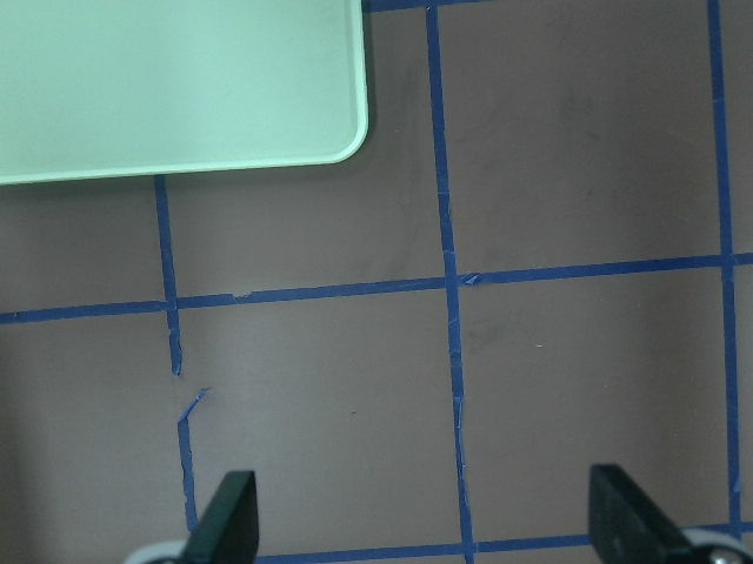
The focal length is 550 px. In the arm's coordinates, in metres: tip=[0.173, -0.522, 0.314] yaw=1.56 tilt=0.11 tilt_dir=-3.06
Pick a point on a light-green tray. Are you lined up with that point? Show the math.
Light-green tray: at (119, 87)
Going straight down, the gripper lands at: (400, 352)
Offset right in the image ≈ -0.235 m
Offset up in the image ≈ 0.231 m
Image right, in the arm's axes = (cos(yaw), sin(yaw)) = (cos(1.56), sin(1.56)) = (0.011, 1.000)
Image up, in the arm's axes = (-sin(yaw), cos(yaw)) = (-1.000, 0.011)
Move = offset right × image right + offset up × image up = -0.235 × (0.011, 1.000) + 0.231 × (-1.000, 0.011) = (-0.234, -0.232) m
New position = tip + move = (0.173, -0.522) + (-0.234, -0.232) = (-0.061, -0.754) m
Length of the move = √((-0.234)² + (-0.232)²) = 0.330 m
Lined up (within 0.02 m)? 0.330 ≥ 0.02, so no
